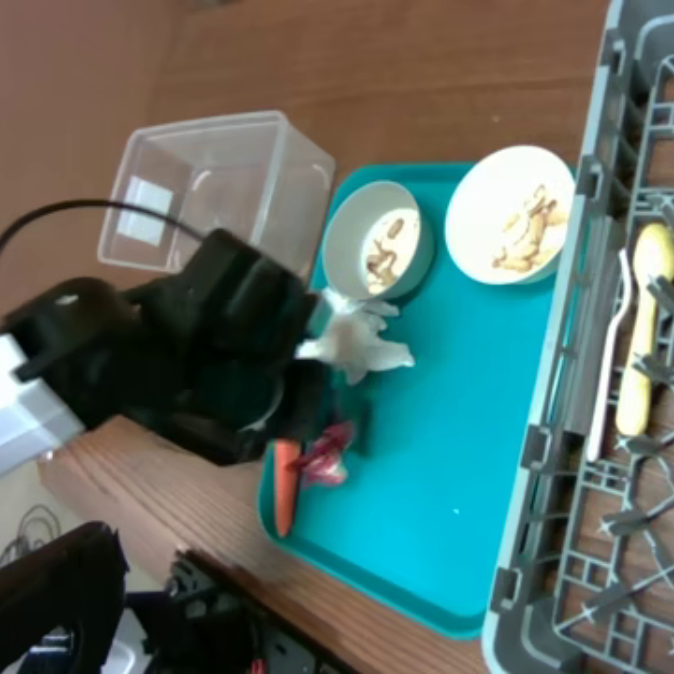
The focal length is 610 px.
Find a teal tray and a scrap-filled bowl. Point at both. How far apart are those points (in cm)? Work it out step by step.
Teal tray: pixel (401, 532), depth ≈ 55.8 cm
Scrap-filled bowl: pixel (377, 255), depth ≈ 62.5 cm
Difference in the image plane ≈ 26.4 cm
Depth difference = 62.5 - 55.8 = 6.7 cm
Straight-line distance = √(difference in the image plane² + depth difference²) = √(26.4² + 6.7²) = 27.2 cm
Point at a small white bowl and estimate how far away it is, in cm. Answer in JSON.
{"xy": [380, 197], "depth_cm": 61.7}
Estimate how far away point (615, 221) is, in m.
0.449
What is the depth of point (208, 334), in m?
0.385
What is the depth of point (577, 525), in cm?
45.5
